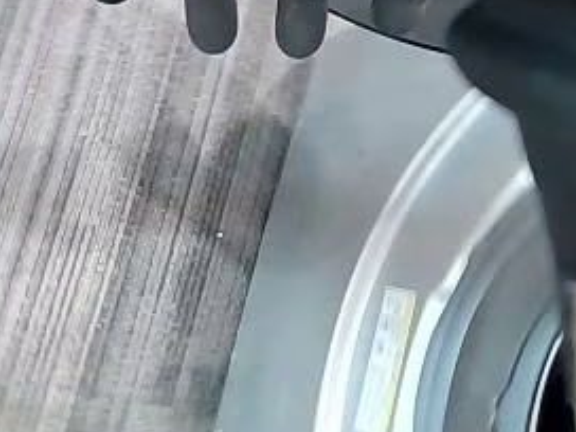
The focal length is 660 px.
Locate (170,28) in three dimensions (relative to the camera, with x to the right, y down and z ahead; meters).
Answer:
(-0.106, -0.169, 0.580)

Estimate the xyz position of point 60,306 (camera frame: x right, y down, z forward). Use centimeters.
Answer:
(-18.8, 7.4, 55.5)

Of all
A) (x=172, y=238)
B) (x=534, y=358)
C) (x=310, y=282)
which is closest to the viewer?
(x=534, y=358)

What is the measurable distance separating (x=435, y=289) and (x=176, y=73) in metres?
0.316

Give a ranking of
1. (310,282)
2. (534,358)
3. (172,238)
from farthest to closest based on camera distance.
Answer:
(172,238) > (310,282) > (534,358)

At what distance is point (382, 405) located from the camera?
403 millimetres

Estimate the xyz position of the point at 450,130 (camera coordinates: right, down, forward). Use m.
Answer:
(0.101, -0.054, 0.411)

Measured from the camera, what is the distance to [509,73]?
2.61 inches

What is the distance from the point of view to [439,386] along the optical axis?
381mm

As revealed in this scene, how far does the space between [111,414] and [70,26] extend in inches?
13.00

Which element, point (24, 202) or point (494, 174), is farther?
point (24, 202)

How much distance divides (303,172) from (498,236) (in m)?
0.243

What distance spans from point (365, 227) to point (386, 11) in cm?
32.4

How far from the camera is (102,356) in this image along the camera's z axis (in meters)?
0.571

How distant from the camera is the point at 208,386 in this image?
2.016 ft

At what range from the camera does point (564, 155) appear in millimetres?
66

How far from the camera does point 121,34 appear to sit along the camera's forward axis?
1.843 feet

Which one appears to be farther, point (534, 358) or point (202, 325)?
point (202, 325)

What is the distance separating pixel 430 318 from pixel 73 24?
37.6 cm

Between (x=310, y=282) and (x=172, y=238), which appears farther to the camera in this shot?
(x=172, y=238)

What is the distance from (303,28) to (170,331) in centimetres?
46.6

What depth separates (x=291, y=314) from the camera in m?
0.528

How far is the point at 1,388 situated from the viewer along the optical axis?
1.767 feet
